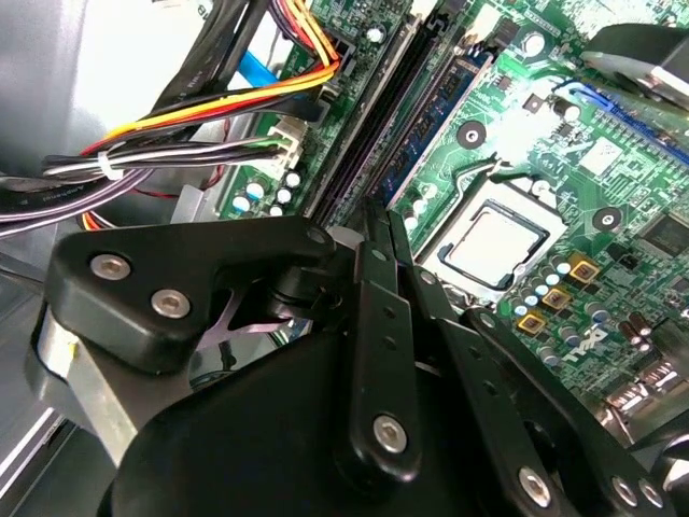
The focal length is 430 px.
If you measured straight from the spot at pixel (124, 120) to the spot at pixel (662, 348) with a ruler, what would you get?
11.5 in

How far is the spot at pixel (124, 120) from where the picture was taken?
8.0 in

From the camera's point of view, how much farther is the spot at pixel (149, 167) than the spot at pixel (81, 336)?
2.7 in

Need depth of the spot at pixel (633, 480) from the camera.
3.2 in

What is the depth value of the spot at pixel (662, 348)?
8.5 in

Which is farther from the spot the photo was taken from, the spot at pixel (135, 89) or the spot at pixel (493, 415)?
the spot at pixel (135, 89)

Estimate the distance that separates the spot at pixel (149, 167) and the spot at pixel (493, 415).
4.9 in

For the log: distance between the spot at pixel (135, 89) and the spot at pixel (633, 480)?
8.9 in

